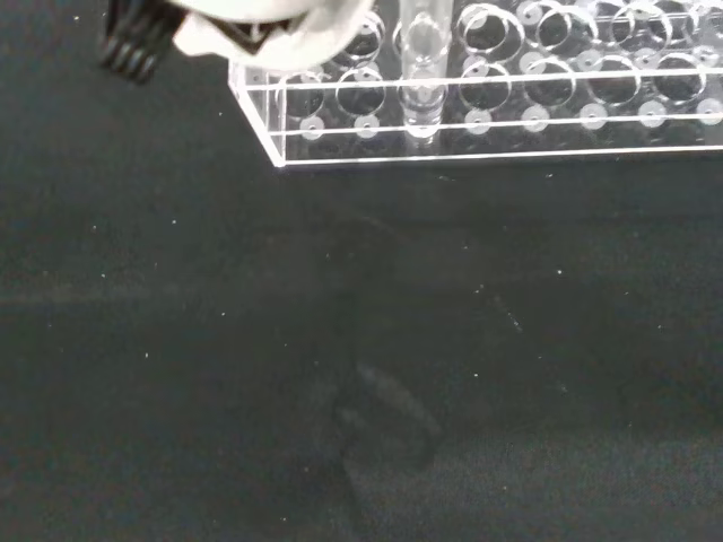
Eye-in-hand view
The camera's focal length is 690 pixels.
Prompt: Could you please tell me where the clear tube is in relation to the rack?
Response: The clear tube is in one of the holes of the rack.

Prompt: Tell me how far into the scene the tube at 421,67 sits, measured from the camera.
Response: 9.3 inches.

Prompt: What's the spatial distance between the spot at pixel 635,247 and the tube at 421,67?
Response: 4.7 inches.

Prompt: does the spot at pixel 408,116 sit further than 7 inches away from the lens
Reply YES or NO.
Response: YES.

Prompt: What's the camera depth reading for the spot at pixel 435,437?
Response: 10.7 inches.

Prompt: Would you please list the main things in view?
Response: Clear rack, clear tube, dark surface, part of a gripper

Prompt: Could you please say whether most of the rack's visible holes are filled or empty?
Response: Mostly empty

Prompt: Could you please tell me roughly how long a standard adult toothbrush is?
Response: About 19 cm

